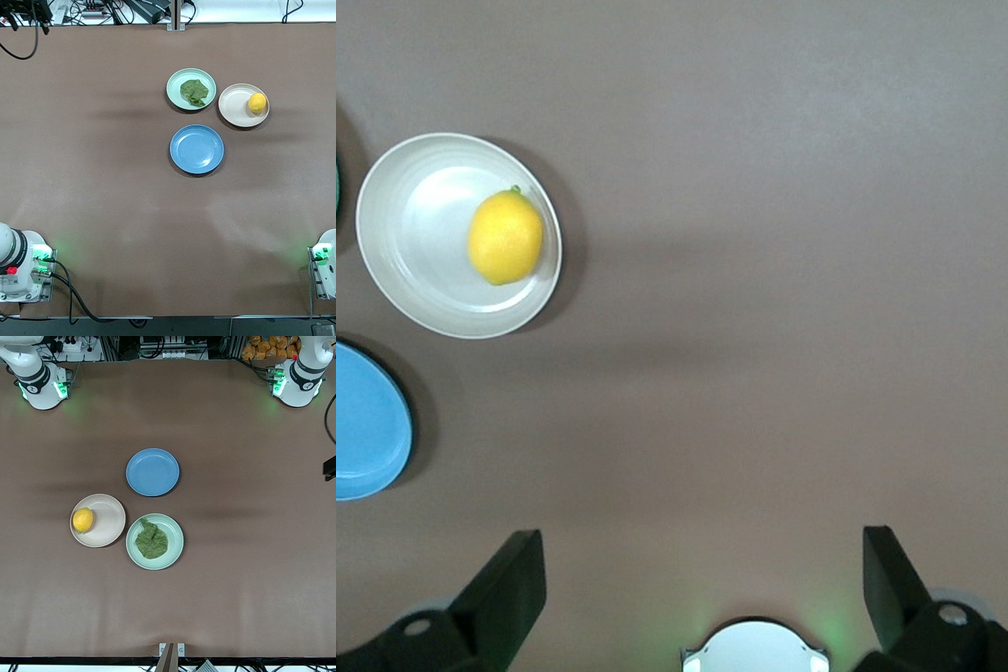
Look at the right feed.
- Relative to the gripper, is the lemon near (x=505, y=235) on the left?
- Yep.
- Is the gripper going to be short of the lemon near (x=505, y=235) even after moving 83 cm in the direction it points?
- Nope.
